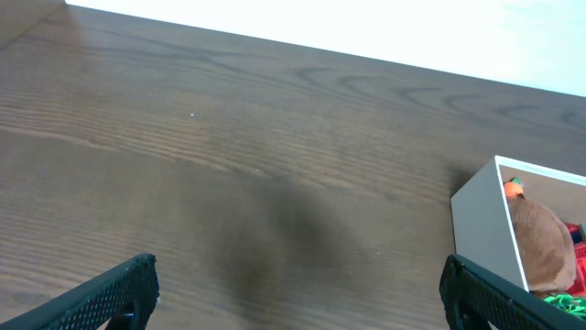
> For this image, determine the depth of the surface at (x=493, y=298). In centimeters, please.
7.2
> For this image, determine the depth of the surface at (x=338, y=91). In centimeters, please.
54.9
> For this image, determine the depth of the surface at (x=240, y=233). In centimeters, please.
36.4
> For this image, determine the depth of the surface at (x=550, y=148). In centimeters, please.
52.0
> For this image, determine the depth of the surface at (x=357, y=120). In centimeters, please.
50.7
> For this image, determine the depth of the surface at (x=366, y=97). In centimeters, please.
54.7
